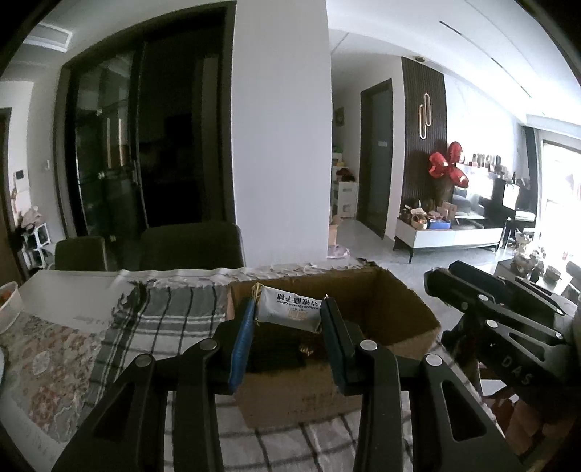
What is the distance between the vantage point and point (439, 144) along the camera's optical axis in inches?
76.16

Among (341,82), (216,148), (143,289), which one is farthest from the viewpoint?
(341,82)

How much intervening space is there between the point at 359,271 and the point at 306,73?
4.153ft

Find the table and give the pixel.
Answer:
[54,363]

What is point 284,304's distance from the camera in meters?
0.125

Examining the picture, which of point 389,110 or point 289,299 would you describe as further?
point 389,110

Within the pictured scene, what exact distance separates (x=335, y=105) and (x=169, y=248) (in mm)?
4129

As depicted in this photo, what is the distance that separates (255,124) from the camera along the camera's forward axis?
1113 millimetres

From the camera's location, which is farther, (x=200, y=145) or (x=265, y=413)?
(x=200, y=145)

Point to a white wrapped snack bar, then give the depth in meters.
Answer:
(288, 307), 0.124 meters

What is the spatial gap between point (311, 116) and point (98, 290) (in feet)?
4.271

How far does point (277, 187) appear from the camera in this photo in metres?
1.281

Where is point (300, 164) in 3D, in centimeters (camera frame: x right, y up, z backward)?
(7.3, 48.1, -124.6)

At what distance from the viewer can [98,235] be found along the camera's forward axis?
4.384 feet

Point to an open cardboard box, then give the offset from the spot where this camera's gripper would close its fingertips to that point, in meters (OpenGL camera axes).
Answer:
[406,309], offset (0.158, -0.048, -0.130)

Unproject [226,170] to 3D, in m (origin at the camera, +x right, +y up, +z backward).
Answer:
(-0.354, 0.442, -1.201)

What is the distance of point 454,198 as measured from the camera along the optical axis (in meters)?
2.158

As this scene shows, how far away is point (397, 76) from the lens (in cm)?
173.0

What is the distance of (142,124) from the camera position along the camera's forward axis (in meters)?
1.103

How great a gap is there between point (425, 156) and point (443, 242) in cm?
97.3
